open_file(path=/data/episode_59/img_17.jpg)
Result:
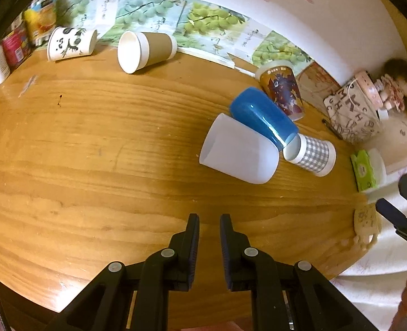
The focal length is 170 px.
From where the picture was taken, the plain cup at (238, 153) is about 18.5 centimetres away.
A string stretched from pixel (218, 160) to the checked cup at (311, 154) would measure 17.3 centimetres.
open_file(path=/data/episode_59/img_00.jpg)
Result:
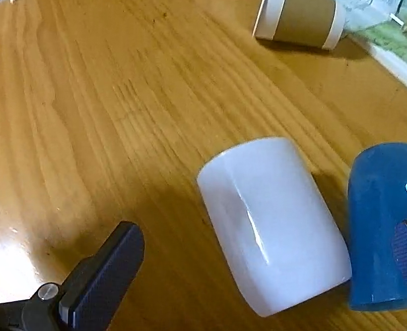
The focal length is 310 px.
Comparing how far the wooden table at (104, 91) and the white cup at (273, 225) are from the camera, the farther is the wooden table.
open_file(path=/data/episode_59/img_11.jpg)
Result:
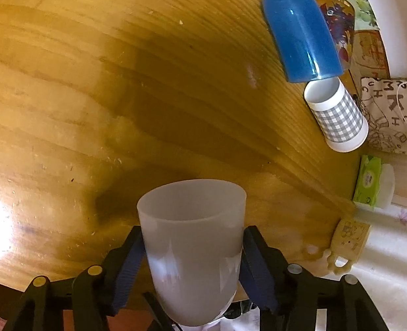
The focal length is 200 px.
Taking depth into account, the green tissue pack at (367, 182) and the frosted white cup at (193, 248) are 52.2 centimetres apart.
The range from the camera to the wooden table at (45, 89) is 8.2 centimetres.
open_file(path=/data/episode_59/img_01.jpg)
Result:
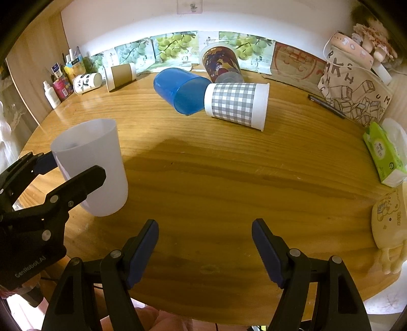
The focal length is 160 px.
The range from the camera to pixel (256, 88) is 16.4 centimetres.
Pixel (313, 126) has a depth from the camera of 22.9 centimetres.
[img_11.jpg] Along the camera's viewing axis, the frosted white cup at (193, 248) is 8.3 centimetres out.
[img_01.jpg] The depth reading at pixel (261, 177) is 17.8 centimetres.
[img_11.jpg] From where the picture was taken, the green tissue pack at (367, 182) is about 38.7 centimetres away.
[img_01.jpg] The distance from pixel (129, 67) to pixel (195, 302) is 46.7 centimetres.
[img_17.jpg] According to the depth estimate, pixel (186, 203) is 19.8 centimetres from the camera.
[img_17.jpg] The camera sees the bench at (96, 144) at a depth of 18.2 centimetres.
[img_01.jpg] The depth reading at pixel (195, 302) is 11.4 centimetres.
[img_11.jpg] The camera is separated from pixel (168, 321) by 9.0 centimetres.
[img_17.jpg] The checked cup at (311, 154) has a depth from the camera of 24.6 centimetres.
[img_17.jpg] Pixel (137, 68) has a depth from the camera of 21.6 centimetres.
